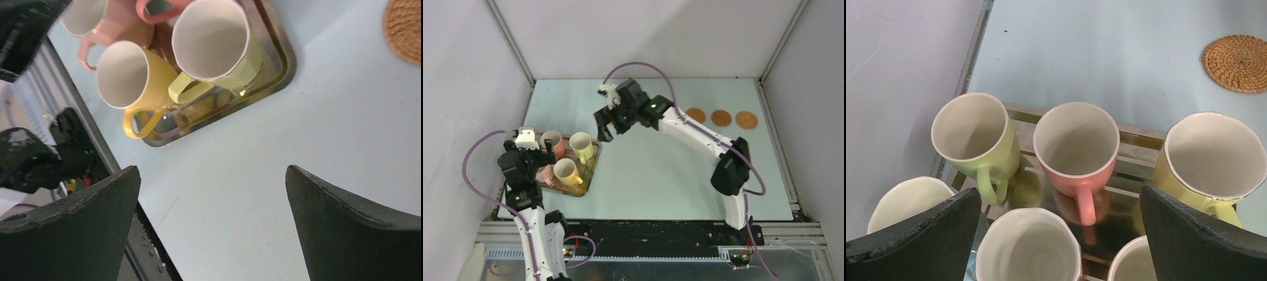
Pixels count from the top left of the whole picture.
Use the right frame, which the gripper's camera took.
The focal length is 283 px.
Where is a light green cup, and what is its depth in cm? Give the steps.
Position in the image: (974, 135)
Endpoints: (946, 103), (1013, 174)
Span in the image = √((1013 − 946)² + (174 − 103)²) = 98 px
Real span ≈ 10.7 cm
Distance from the camera = focal length × real span / span in the image = 283 × 10.7 / 98 = 30.9 cm
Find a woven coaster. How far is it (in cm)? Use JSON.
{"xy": [1242, 63], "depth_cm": 40.3}
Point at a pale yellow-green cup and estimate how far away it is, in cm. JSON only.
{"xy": [1211, 161], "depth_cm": 27.5}
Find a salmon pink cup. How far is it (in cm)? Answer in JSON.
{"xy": [1077, 148], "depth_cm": 34.0}
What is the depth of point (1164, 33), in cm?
44.7
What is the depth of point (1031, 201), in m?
0.354
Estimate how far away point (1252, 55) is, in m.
0.407
